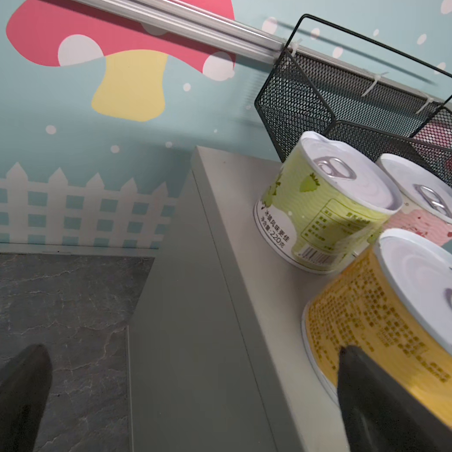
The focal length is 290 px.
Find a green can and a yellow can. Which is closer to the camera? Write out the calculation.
Green can: pixel (330, 200), depth ≈ 17.2 cm
Yellow can: pixel (408, 305), depth ≈ 11.9 cm
Depths: 11.9 < 17.2
Closer to the camera: yellow can
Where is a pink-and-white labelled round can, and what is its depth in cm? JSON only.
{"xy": [437, 214], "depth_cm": 19.6}
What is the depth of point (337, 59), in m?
0.443
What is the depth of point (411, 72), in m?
0.515
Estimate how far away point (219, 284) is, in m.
0.202
